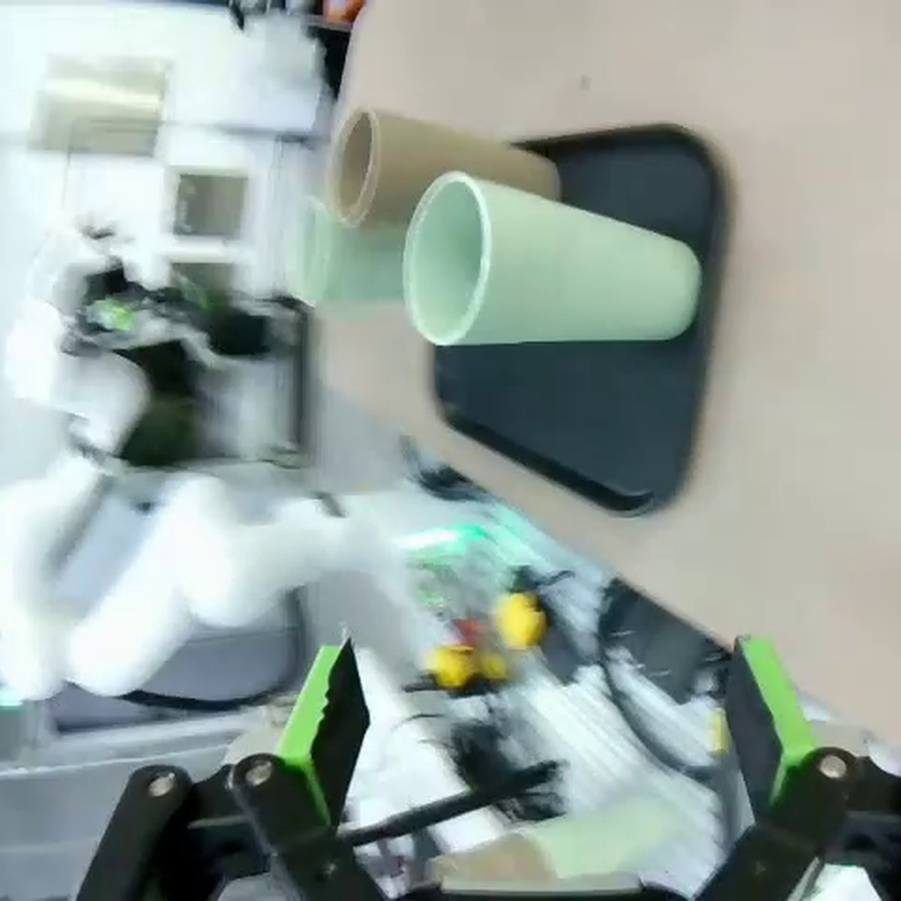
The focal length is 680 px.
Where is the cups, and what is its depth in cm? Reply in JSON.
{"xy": [554, 263], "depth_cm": 32.0}
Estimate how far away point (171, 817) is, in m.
0.083
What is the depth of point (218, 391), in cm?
399.2
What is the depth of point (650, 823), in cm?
64.0
